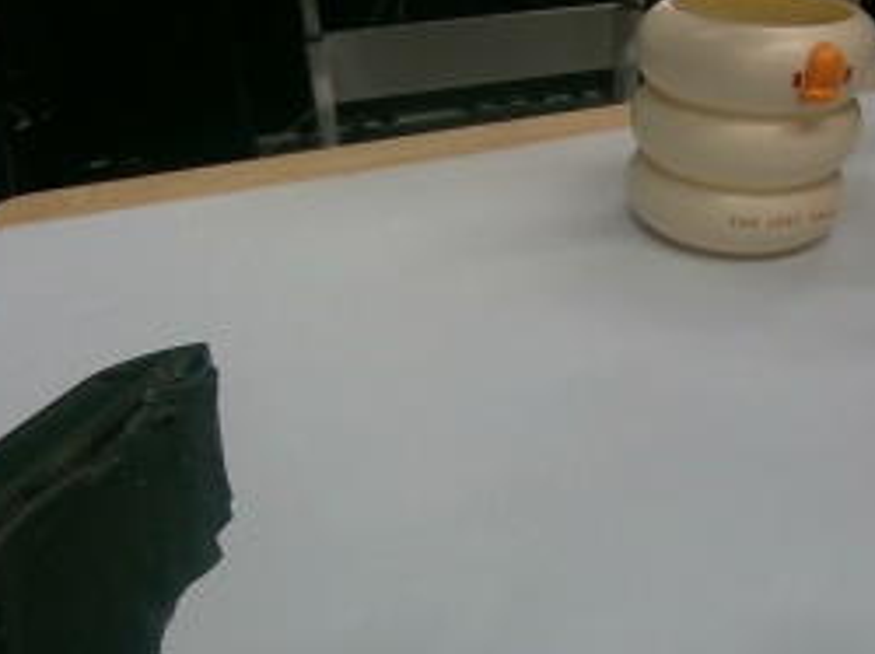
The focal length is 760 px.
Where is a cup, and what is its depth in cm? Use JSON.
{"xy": [757, 57], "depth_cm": 29.4}
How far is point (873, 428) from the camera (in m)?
0.25
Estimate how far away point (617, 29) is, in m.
1.88
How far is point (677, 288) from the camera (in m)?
0.33
